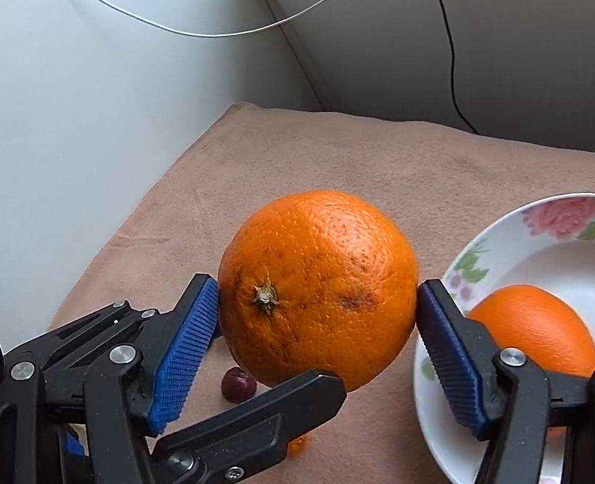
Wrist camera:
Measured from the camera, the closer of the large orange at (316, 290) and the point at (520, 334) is the large orange at (316, 290).
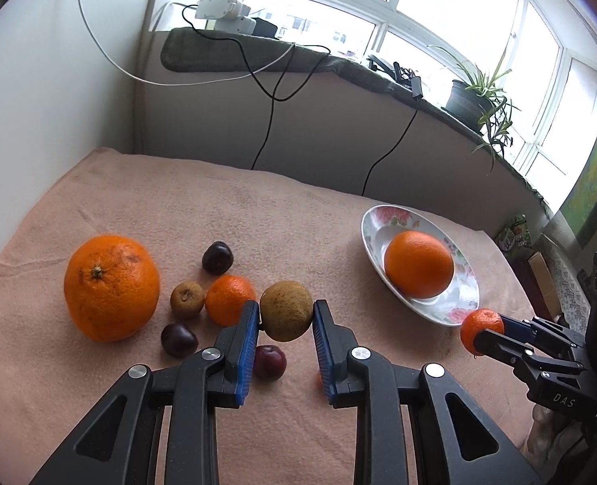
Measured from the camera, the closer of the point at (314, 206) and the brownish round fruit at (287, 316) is the brownish round fruit at (287, 316).
